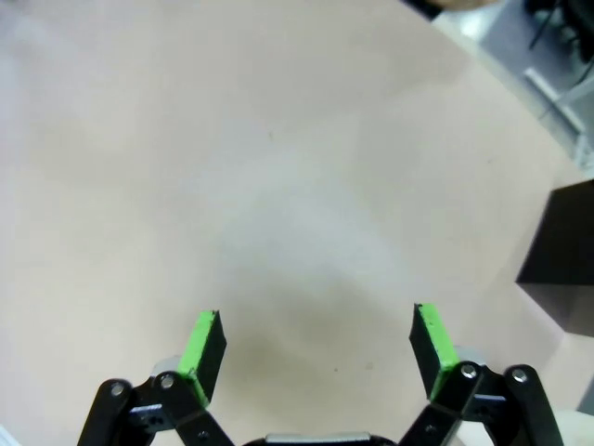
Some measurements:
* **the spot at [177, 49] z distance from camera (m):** 0.255
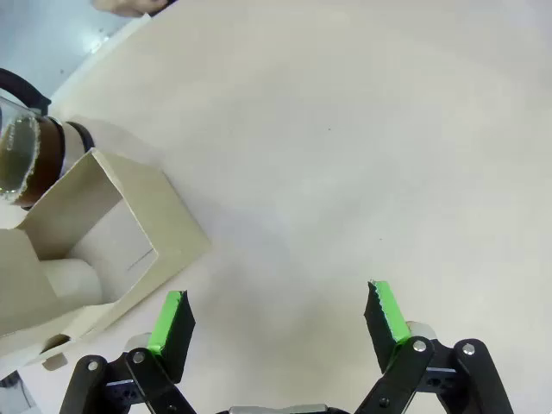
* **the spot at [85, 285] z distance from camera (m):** 0.243
